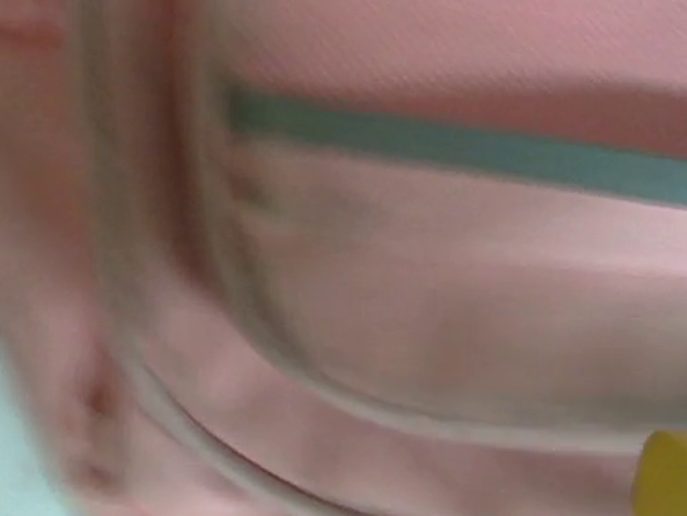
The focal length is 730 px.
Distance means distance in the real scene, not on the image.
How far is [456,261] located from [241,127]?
0.050 meters

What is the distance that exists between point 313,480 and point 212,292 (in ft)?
0.139

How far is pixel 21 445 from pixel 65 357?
3.23 inches

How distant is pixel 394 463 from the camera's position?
149 millimetres

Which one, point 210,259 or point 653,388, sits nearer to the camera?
point 210,259

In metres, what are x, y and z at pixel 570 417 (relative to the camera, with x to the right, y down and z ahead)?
(0.045, 0.032, 0.154)

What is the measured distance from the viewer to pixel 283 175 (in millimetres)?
136

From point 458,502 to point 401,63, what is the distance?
0.088 meters

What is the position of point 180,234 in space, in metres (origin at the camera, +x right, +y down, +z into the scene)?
(-0.032, -0.005, 0.139)

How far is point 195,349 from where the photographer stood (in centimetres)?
14.2

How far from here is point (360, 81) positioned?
139 millimetres

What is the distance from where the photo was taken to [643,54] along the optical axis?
0.544ft

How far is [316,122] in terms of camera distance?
13.6 cm

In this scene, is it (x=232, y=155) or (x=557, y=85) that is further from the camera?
(x=557, y=85)

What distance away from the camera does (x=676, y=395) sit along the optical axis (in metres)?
0.162

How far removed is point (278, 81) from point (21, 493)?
6.15 inches

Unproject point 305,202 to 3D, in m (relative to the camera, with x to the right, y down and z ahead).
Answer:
(-0.007, -0.011, 0.138)

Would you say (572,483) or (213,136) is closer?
(213,136)

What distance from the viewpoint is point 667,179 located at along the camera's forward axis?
0.501 feet

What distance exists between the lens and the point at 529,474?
0.505 feet
